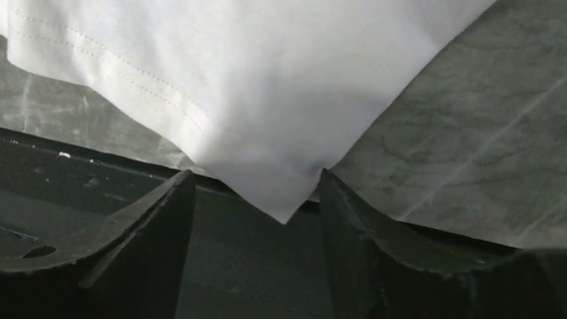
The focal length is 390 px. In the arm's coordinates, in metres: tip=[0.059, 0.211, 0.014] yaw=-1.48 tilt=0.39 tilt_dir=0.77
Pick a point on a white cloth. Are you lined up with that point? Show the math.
White cloth: at (253, 26)
Where the gripper would land: (258, 177)
Gap right in the picture: about -0.002 m
Gap up in the picture: about 0.058 m
Picture right, in the arm's axes = (cos(yaw), sin(yaw)) = (cos(-1.48), sin(-1.48)) = (0.091, -0.996)
Picture up, in the arm's axes = (-sin(yaw), cos(yaw)) = (0.996, 0.091)
Move = gap right * picture right + gap up * picture up = -0.002 * (0.091, -0.996) + 0.058 * (0.996, 0.091) = (0.058, 0.007) m
Target = tip + move = (0.059, 0.211) + (0.058, 0.007) = (0.117, 0.218) m
Distance to move = sqrt(0.058^2 + 0.007^2) = 0.058 m
Lined up (within 0.02 m)? 0.058 >= 0.02, so no
